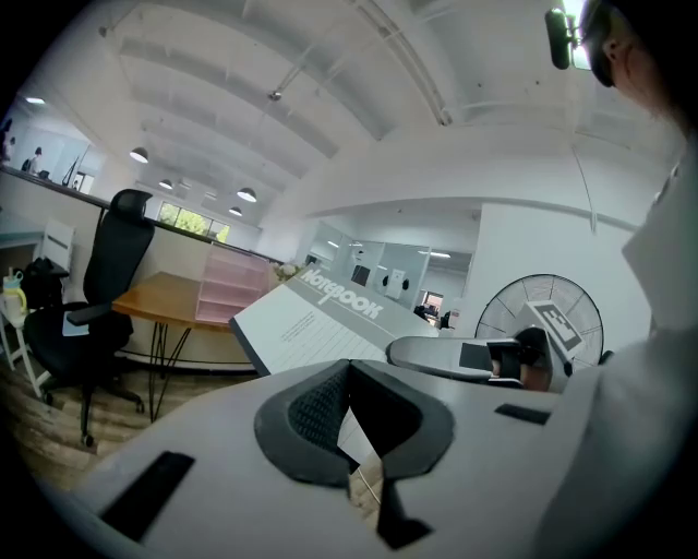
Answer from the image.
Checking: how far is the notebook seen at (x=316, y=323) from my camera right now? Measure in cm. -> 16
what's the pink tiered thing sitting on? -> It's on the wooden table with black metal legs.
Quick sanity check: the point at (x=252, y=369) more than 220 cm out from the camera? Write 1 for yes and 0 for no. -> 0
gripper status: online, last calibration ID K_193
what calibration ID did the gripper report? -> The gripper reported calibration ID K_193.
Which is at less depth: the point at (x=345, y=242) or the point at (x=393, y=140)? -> point at (x=393, y=140)
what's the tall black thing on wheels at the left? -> an office chair
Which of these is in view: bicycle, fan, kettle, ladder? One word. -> fan
